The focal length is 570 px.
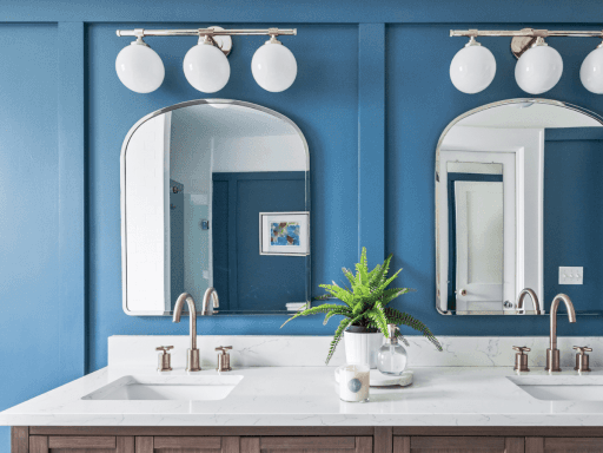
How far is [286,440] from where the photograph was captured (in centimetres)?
155

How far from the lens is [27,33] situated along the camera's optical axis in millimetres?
2380

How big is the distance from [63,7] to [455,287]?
184 centimetres

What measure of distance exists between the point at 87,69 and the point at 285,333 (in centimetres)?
128

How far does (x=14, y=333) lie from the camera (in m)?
2.30

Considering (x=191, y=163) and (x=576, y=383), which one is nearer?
(x=576, y=383)

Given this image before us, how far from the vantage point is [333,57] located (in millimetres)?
2275

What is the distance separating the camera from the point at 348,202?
2232 mm

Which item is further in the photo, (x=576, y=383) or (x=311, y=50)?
(x=311, y=50)

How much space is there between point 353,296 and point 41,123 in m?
1.40

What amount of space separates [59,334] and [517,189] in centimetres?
186

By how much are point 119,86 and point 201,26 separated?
40 centimetres

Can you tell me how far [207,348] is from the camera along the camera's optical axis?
2214mm

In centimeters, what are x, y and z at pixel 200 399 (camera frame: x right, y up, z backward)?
(-36, -63, -206)

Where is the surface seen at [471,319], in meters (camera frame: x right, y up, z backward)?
(0.67, -0.36, -2.15)

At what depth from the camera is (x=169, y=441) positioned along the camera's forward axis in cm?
157

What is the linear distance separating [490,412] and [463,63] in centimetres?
124

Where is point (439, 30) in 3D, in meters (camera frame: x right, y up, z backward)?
(0.55, 0.75, -2.24)

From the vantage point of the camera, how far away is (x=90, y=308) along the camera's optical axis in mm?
2298

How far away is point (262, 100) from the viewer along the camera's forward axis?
7.52 feet
